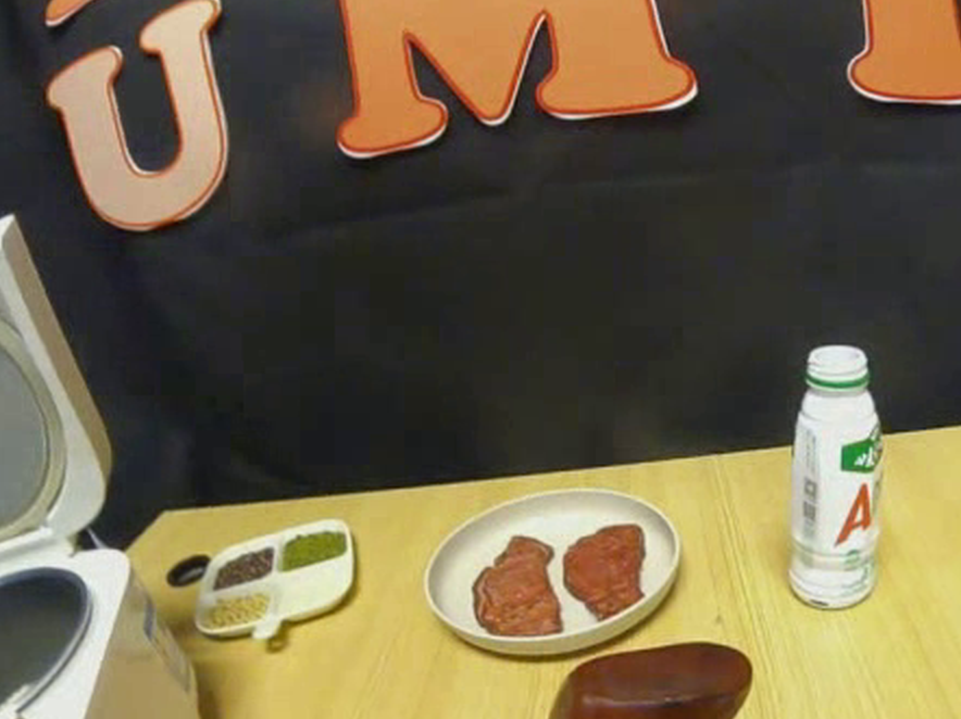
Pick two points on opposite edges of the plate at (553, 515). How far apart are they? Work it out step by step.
True span ≈ 20.6 cm
Edge pixels: (426, 598), (678, 548)
Span in the image = sqrt((678 - 426)^2 + (598 - 548)^2) = 257 px
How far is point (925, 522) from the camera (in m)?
0.524
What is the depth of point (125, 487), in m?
0.805
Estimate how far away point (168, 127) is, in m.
0.562
